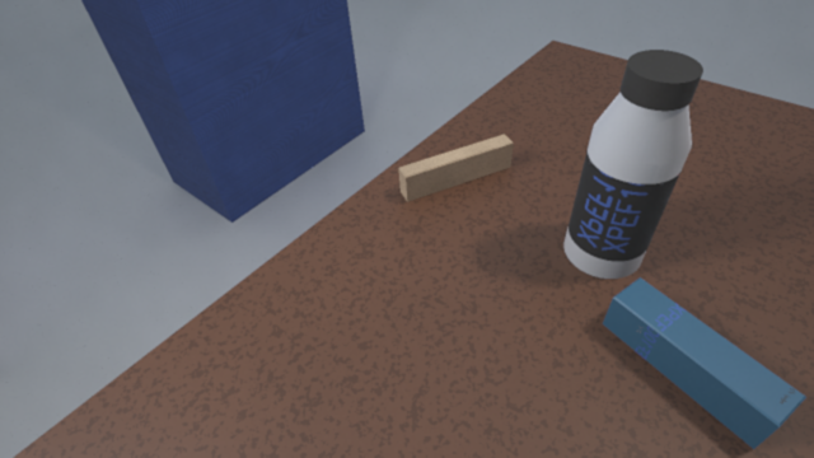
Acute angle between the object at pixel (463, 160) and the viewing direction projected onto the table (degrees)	69
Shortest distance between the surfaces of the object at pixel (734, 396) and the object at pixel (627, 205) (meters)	0.018
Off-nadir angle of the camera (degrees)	45
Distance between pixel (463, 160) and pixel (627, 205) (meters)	0.118
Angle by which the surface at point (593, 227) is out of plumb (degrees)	0
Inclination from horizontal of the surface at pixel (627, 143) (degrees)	68
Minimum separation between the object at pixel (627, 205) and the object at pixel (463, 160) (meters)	0.070
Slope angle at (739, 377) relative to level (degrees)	0
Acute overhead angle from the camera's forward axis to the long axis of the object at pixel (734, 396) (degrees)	32
